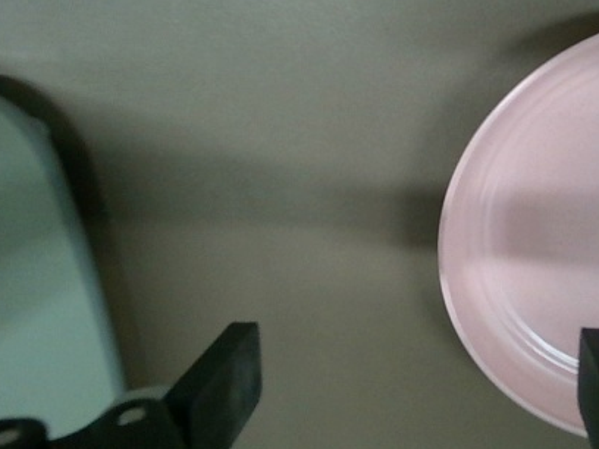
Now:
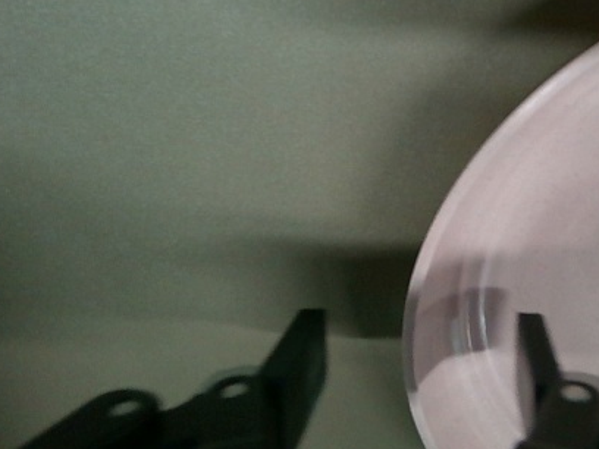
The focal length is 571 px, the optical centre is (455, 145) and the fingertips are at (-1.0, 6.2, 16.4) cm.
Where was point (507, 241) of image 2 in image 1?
[501, 188]
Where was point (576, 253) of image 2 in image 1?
[545, 195]
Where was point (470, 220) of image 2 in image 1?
[478, 170]
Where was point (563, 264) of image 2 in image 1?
[537, 203]
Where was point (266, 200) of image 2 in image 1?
[351, 161]
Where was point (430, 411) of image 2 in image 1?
[453, 293]
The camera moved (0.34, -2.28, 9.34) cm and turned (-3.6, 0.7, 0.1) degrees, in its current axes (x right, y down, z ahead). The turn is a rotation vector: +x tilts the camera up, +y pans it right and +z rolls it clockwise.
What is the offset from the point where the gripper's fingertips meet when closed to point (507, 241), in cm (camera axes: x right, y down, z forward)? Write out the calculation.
Same point in image 1: (501, 188)
Lens distortion: small
Corrected for the turn = (501, 188) rotated by (3.6, -0.7, -0.1) degrees = (494, 152)
Disparity in y = 152 − 241 = -89 px
Pixels from centre = 152 − 145 = 7 px
Depth = (focal length × move down − pixels from centre × move ahead) ÷ disparity = (571 × (-2.28) − 7 × 9.34) ÷ (-89) = (-1301.88 − 65.38) ÷ (-89) = -1367.26 ÷ (-89) = 15.4 cm
Right of the camera = (x − centre x) × depth ÷ focal length = (507 − 455) × 15.4 ÷ 571 = 1.4 cm
Down from the camera = (y − centre y) × depth ÷ focal length = (241 − 145) × 15.4 ÷ 571 = 2.6 cm
Offset = (right, down, depth) − fingertips = (1.4, 2.6, 15.4) − (-1.0, 6.2, 16.4) = (2.4, -3.6, -1.0) cm
If I closed now, would that point be between the fingertips? no
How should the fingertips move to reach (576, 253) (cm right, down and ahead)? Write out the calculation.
Same point in image 1: (545, 195)
Lens distortion: small
Corrected for the turn = (545, 195) rotated by (3.6, -0.7, -0.1) degrees = (538, 159)
Disparity in y = 159 − 253 = -94 px
Pixels from centre = 159 − 145 = 14 px
Depth = (focal length × move down − pixels from centre × move ahead) ÷ disparity = (571 × (-2.28) − 14 × 9.34) ÷ (-94) = (-1301.88 − 130.76) ÷ (-94) = -1432.64 ÷ (-94) = 15.2 cm
Right of the camera = (x − centre x) × depth ÷ focal length = (576 − 455) × 15.2 ÷ 571 = 3.2 cm
Down from the camera = (y − centre y) × depth ÷ focal length = (253 − 145) × 15.2 ÷ 571 = 2.9 cm
Offset = (right, down, depth) − fingertips = (3.2, 2.9, 15.2) − (-1.0, 6.2, 16.4) = (4.2, -3.3, -1.2) cm
If I closed now, would that point be between the fingertips? no
